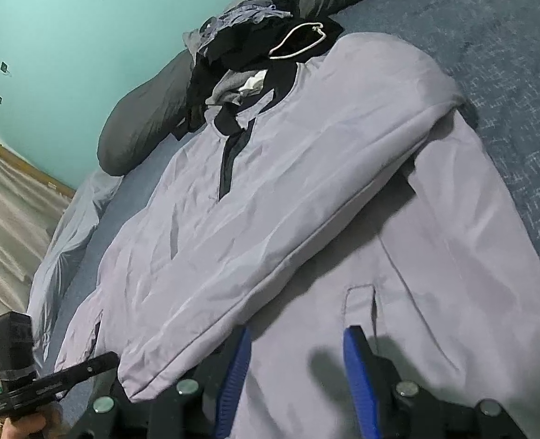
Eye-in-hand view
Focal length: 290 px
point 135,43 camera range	1.00 metres.
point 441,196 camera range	0.13 metres.
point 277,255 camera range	0.17 metres.
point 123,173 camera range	1.16 metres.
